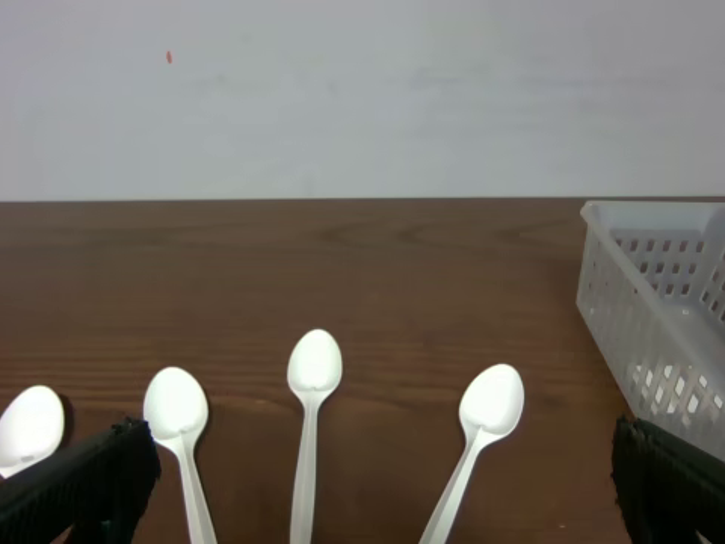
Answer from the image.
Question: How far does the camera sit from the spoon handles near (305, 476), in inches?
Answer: 10.9

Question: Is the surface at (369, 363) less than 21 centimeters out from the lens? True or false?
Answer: False

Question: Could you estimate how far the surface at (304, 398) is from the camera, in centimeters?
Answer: 32.3

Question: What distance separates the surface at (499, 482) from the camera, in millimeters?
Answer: 273

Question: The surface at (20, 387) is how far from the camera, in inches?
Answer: 13.5

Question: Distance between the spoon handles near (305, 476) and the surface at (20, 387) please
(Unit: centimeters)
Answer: 21.8

